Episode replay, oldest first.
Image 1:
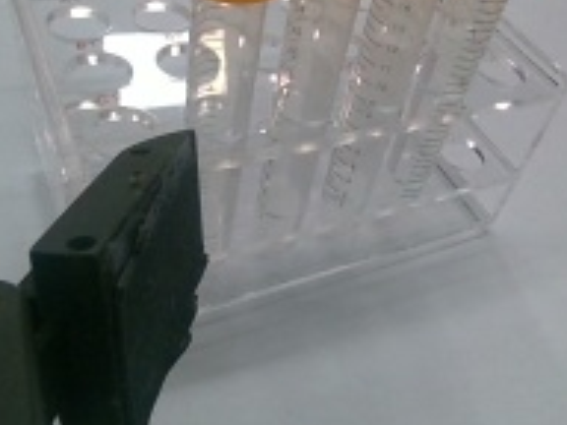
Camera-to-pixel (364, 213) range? Somewhere near 21.4cm.
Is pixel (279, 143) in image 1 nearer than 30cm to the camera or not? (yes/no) Yes.
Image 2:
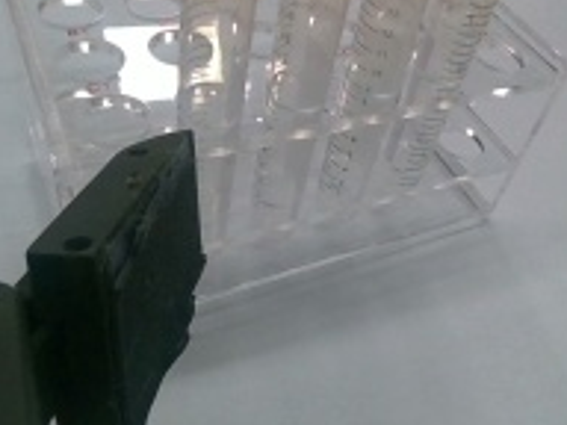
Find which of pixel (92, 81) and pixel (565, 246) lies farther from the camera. Pixel (565, 246) is the farther one.
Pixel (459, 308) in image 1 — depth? Roughly 22.1cm from the viewpoint.
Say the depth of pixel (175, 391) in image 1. The depth is 18.9cm.
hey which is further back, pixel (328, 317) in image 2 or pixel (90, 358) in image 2 Pixel (328, 317) in image 2 lies farther out.
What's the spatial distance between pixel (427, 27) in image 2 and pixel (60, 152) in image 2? The distance is about 10.2cm.
